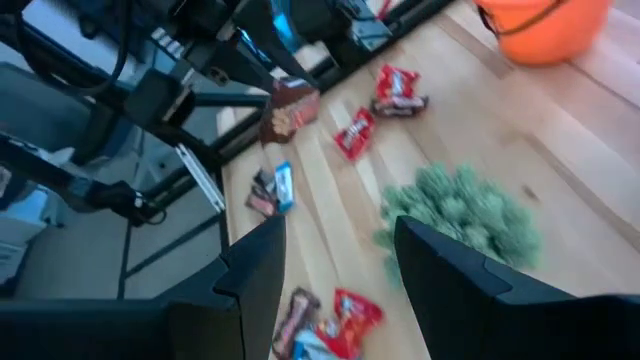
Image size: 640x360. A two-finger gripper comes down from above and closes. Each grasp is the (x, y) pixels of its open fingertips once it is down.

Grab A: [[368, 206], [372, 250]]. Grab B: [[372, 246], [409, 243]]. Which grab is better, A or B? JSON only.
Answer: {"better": "B", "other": "slips"}

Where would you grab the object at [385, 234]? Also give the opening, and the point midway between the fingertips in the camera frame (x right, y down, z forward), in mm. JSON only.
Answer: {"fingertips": [[373, 248], [408, 245]], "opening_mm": 39, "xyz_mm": [78, 75, 350]}

